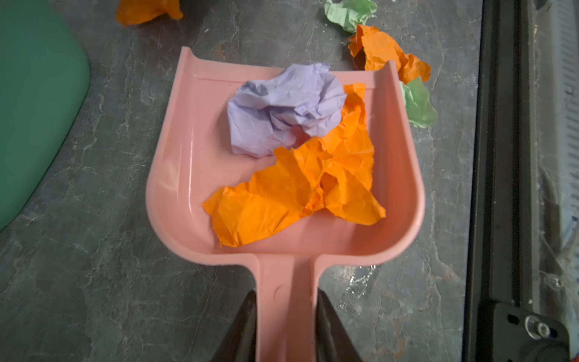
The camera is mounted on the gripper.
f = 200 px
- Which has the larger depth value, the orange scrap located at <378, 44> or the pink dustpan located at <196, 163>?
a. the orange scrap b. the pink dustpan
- a.
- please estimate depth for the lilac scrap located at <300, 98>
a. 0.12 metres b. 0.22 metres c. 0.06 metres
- a.
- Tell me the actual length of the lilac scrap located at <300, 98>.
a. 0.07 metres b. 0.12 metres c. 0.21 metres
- a.
